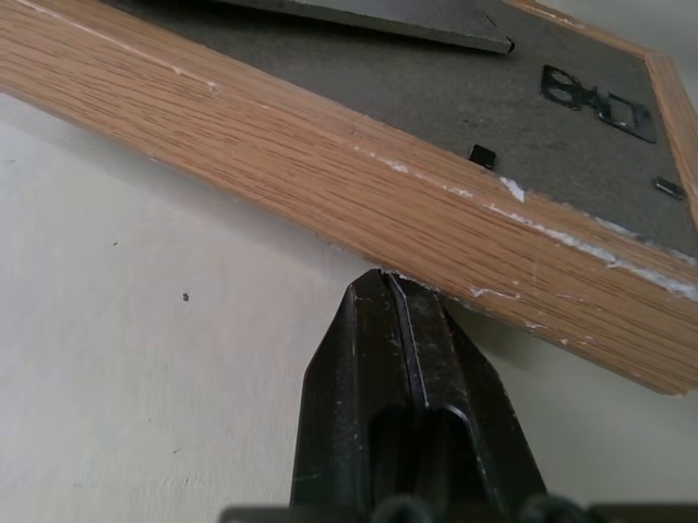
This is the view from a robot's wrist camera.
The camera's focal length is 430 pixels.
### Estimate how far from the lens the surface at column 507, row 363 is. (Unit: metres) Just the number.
0.101

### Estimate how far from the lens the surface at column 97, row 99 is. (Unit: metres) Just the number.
0.089

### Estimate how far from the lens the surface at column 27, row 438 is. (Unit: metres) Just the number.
0.080

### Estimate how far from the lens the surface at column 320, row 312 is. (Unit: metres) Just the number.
0.103

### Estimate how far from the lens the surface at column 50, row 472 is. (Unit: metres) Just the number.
0.077

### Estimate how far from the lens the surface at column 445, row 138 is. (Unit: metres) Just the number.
0.094

